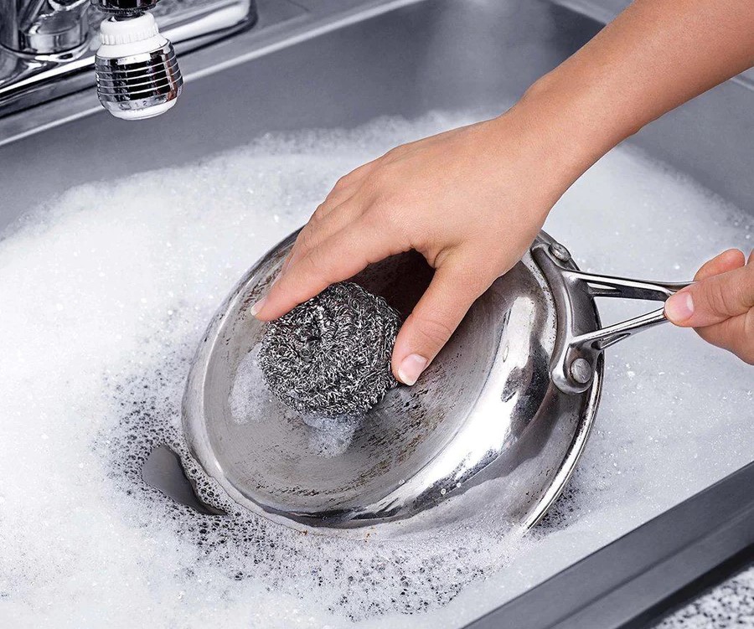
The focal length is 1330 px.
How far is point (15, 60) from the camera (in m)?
0.79
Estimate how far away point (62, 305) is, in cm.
81.3
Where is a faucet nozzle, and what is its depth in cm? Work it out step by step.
Pixel: (136, 68)
Edges: (124, 16), (147, 117)
Apparent span = sqrt((147 - 124)^2 + (117 - 16)^2) = 104 px
Physical span: about 5.3 cm
Depth = focal length * physical span / apparent span = 1330 * 5.3 / 104 = 67.8 cm
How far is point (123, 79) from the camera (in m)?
0.68
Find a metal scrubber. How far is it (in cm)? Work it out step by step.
Pixel: (333, 353)
Edges: (271, 389), (396, 312)
Apparent span = sqrt((396 - 271)^2 + (389 - 312)^2) = 147 px
Physical span: about 7.4 cm
Depth = focal length * physical span / apparent span = 1330 * 7.4 / 147 = 67.0 cm
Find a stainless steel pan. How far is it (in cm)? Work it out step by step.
Pixel: (434, 420)
Edges: (199, 458), (664, 320)
Apparent span = sqrt((664 - 199)^2 + (458 - 320)^2) = 485 px
Physical span: about 24.3 cm
Depth = focal length * physical span / apparent span = 1330 * 24.3 / 485 = 66.6 cm
